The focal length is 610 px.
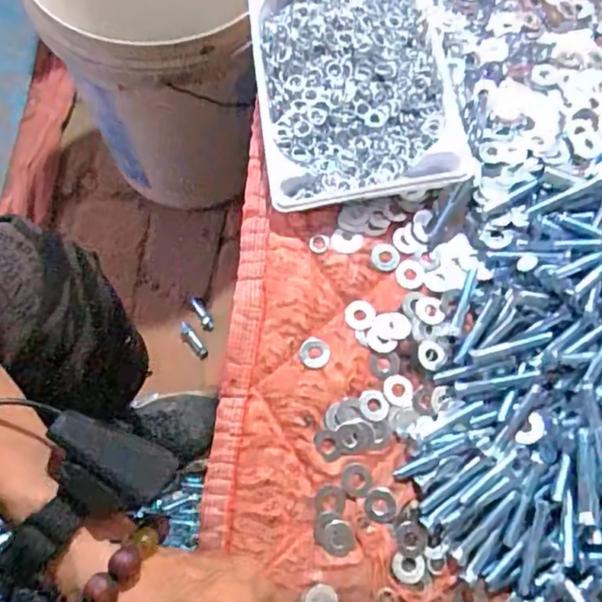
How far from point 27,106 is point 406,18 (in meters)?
0.742

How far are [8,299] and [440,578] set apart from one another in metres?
0.328

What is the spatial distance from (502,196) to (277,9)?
241 mm

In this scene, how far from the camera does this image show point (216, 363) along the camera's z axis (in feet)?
2.915

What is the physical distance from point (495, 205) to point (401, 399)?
0.529 ft

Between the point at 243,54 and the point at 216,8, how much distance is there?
20.7 centimetres

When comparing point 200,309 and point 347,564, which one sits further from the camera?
point 200,309

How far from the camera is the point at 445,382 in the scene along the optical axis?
42.9 centimetres

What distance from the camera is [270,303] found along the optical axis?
0.441m

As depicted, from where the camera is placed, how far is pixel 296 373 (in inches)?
16.86

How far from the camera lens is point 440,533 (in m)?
0.392

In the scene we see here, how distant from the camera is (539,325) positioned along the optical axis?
420 mm

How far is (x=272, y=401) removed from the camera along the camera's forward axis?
1.380ft

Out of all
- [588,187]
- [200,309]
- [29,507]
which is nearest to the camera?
[29,507]

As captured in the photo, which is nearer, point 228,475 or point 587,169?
point 228,475

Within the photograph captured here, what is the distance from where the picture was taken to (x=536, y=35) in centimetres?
50.6

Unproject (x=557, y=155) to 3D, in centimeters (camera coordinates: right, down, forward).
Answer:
(19.4, -11.0, 45.8)

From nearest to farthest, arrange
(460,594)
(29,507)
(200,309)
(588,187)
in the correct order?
(29,507)
(460,594)
(588,187)
(200,309)

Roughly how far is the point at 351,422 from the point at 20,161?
0.829m

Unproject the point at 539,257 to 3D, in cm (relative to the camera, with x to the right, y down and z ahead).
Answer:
(16.9, -3.1, 43.1)

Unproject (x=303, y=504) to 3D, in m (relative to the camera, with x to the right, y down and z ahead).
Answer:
(0.002, 0.135, 0.401)

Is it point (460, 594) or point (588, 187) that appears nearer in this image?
point (460, 594)

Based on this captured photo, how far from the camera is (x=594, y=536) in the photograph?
1.208ft
